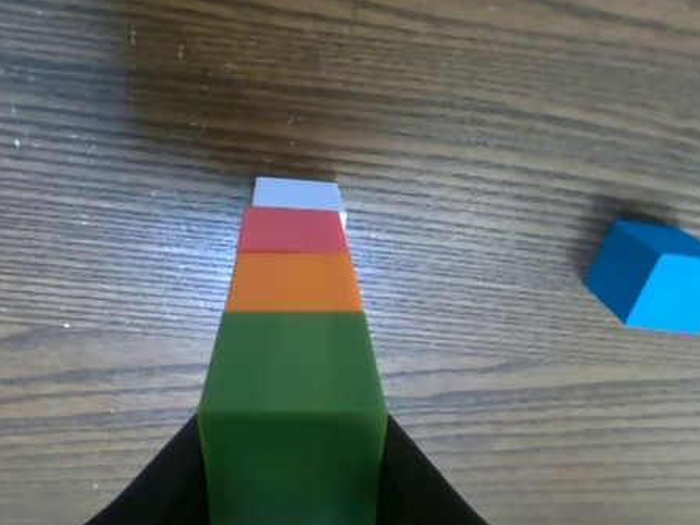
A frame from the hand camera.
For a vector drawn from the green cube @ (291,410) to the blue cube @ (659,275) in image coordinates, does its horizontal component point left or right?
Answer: Right
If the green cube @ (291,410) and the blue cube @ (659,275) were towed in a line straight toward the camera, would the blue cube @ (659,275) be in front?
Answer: No
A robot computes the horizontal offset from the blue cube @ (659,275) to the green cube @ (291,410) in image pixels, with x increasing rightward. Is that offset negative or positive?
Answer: Negative
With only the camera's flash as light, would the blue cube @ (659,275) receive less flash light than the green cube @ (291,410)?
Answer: Yes
